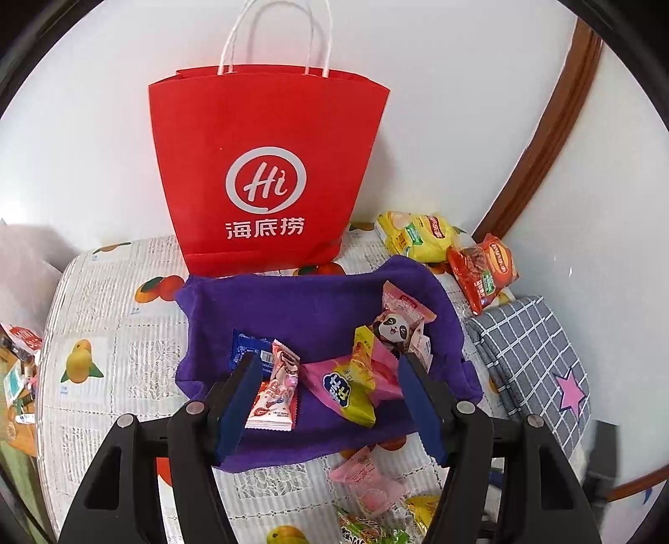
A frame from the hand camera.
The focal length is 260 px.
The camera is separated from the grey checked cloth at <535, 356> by 13 in.
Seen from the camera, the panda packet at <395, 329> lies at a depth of 12 in.
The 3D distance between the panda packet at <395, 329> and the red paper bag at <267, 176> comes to 9 in.
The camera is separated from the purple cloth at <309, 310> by 13 in.
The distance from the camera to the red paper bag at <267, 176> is 9 in.
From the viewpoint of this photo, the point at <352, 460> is 9 in away.
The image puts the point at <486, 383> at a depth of 12 in.
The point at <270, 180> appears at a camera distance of 10 in.
